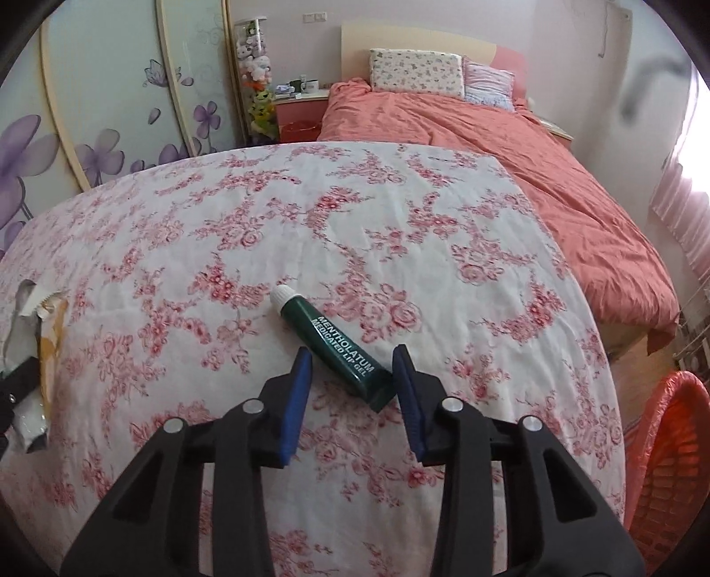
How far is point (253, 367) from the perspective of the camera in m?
0.13

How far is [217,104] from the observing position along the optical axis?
4.955 ft

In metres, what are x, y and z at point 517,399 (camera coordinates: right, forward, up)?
(0.085, 0.115, -0.057)

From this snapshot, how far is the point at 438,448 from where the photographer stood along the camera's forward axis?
6.4 centimetres

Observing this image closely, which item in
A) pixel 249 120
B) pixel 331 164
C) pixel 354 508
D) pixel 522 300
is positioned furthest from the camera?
pixel 249 120

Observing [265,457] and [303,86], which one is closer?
[265,457]

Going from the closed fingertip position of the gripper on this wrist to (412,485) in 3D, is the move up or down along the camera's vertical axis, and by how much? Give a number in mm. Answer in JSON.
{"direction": "down", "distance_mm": 48}

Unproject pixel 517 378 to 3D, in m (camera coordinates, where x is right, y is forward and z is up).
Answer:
(0.088, 0.122, -0.048)

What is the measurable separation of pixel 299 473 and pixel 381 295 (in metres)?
0.10

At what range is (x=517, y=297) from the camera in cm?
15.5

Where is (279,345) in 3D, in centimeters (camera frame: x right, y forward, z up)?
(-3.9, 13.7, -2.9)

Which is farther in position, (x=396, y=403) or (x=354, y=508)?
(x=396, y=403)

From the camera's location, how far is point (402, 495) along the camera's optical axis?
3.61 inches

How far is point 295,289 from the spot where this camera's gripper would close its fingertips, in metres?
0.06

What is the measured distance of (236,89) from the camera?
166.7 cm

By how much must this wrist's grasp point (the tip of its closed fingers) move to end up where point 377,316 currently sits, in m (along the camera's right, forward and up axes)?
(0.012, 0.019, 0.022)

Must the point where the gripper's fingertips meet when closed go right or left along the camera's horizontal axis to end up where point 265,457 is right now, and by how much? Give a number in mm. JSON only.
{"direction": "left", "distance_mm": 26}

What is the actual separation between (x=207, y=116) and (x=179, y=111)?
33.1cm

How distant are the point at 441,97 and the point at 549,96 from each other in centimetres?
127.3

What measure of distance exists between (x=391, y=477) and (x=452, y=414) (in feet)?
0.17

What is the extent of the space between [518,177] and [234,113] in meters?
2.17

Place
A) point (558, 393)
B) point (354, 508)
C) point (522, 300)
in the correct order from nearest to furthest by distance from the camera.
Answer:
1. point (354, 508)
2. point (558, 393)
3. point (522, 300)

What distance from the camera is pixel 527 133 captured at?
118.6cm

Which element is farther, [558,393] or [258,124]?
[258,124]

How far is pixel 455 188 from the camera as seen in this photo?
9.13 inches

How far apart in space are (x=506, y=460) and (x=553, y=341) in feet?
0.34

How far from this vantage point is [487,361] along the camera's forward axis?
0.13 meters
